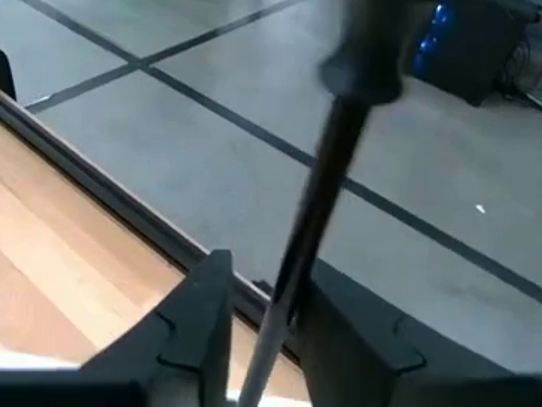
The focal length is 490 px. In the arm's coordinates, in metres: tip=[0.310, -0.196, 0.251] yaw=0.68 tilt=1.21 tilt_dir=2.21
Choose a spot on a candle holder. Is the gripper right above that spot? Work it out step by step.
Candle holder: at (301, 246)
Where the gripper would land: below the image
Gap right in the image: about 0.002 m
Gap up in the image: about -0.010 m (measured parallel to the ground, though from here the point appears above the landing spot)
Image right, in the arm's axes = (cos(yaw), sin(yaw)) = (cos(0.68), sin(0.68)) = (0.778, 0.629)
Image up, in the arm's axes = (-sin(yaw), cos(yaw)) = (-0.629, 0.778)
Move = gap right * image right + gap up * image up = 0.002 * (0.778, 0.629) + (-0.010) * (-0.629, 0.778) = (0.008, -0.007) m
Target = tip + move = (0.310, -0.196) + (0.008, -0.007) = (0.318, -0.203) m
Distance to move = sqrt(0.008^2 + (-0.007)^2) = 0.011 m
Lined up (within 0.02 m)? 0.011 < 0.02, so yes
